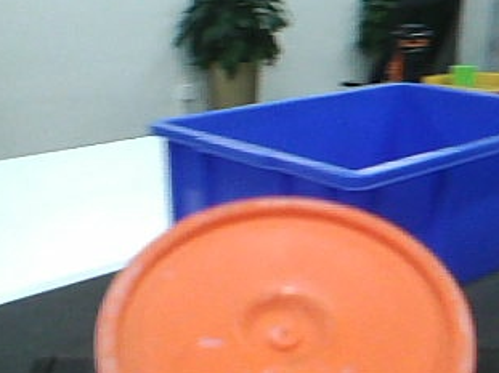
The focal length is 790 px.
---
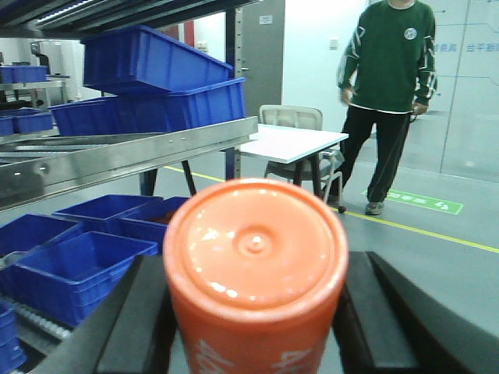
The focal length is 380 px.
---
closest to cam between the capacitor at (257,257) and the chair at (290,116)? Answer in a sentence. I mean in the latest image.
It looks like the capacitor is nearer.
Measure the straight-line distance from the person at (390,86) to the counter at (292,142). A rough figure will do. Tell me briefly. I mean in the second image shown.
About 1.06 metres, straight-line.
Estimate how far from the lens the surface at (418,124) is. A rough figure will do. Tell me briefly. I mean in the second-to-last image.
Roughly 1.19 metres.
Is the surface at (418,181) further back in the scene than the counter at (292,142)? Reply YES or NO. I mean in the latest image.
YES
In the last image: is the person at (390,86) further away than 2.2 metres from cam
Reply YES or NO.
YES
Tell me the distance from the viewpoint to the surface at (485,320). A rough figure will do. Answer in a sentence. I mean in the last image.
It's roughly 1.99 metres from the lens.
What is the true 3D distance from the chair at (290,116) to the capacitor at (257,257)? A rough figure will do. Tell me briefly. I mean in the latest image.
Close to 2.83 metres.
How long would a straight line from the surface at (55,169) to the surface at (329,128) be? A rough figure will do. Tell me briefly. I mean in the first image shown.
0.69 metres
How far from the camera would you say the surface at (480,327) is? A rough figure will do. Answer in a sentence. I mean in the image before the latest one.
The depth is 0.77 metres.
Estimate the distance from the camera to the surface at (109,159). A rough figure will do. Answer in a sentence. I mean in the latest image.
I'd say 0.94 metres.
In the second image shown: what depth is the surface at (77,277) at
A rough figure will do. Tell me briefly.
1.62 metres or so.
